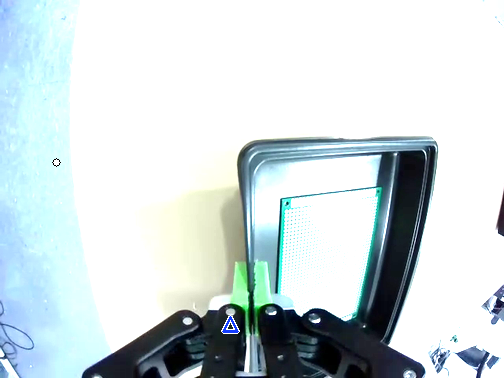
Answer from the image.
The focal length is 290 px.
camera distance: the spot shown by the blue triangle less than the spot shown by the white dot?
yes
